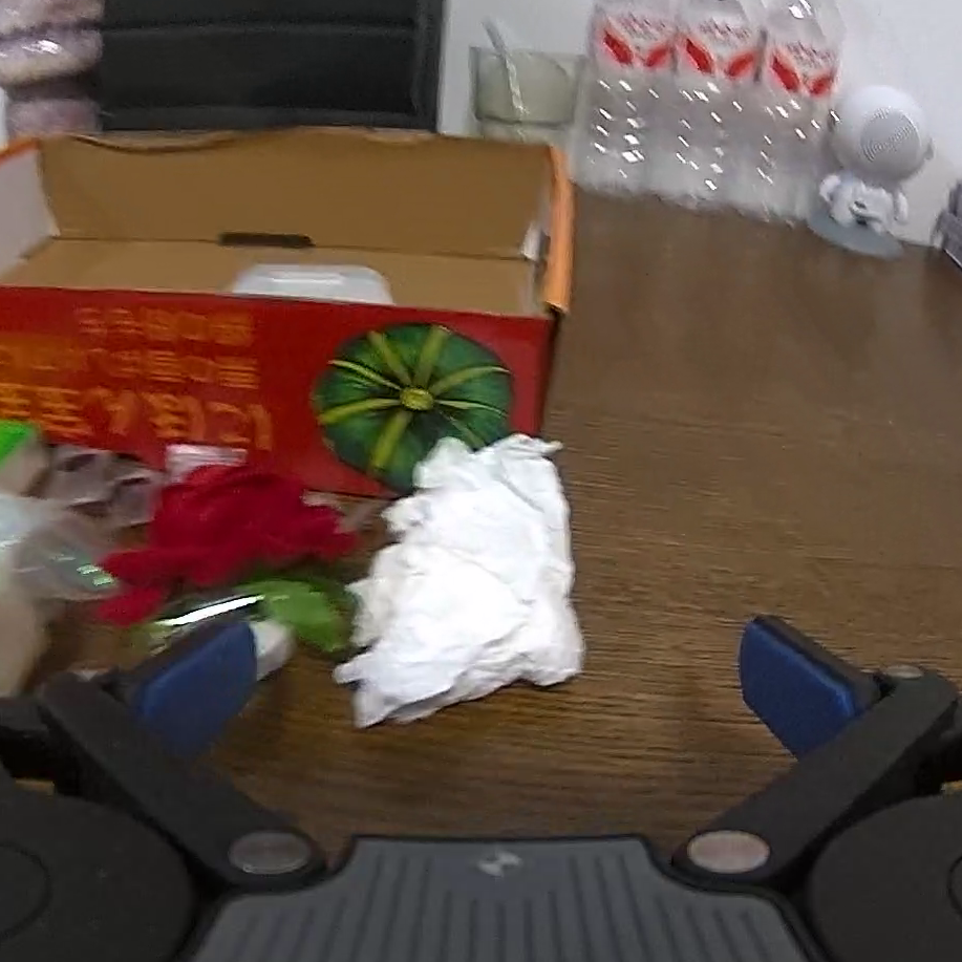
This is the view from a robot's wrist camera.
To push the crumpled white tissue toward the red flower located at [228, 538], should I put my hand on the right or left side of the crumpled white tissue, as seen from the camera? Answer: right
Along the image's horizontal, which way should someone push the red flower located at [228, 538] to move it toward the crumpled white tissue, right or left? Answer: right
